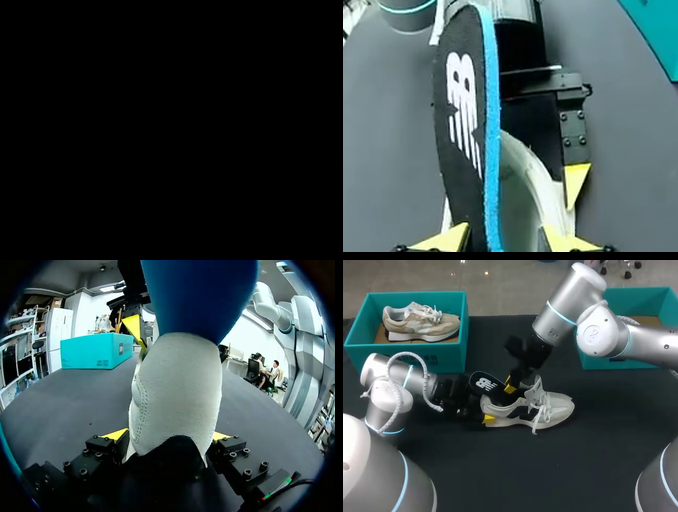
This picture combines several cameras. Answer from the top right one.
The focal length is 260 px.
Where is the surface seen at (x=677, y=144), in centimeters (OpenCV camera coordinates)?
(16.2, 1.7, 21.2)

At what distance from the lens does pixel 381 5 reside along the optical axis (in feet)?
0.92

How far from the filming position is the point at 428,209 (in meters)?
0.25

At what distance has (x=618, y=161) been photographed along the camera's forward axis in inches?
8.80

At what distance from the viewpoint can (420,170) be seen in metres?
0.28

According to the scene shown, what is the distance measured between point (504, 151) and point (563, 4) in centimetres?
31.7

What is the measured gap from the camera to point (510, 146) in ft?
0.52

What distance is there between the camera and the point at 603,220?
7.86 inches

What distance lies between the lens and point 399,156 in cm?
30.3

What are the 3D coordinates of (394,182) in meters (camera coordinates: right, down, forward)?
(-0.139, 0.068, 0.283)

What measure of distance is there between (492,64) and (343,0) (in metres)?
4.92

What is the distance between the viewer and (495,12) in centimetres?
14.0

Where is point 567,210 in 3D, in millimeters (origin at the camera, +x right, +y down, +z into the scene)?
(43, 64, 186)

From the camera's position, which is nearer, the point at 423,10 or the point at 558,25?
the point at 423,10

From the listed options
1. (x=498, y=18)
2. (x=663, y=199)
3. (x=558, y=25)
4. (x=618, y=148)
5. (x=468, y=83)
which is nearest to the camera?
(x=468, y=83)

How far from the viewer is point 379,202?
0.902 ft

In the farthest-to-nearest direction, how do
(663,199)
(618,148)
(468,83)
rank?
(618,148)
(663,199)
(468,83)

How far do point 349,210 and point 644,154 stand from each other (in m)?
0.35

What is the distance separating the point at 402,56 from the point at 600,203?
0.41 metres

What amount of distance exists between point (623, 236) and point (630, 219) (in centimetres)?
1.6

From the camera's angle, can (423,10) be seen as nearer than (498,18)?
No

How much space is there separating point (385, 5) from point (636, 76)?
320mm
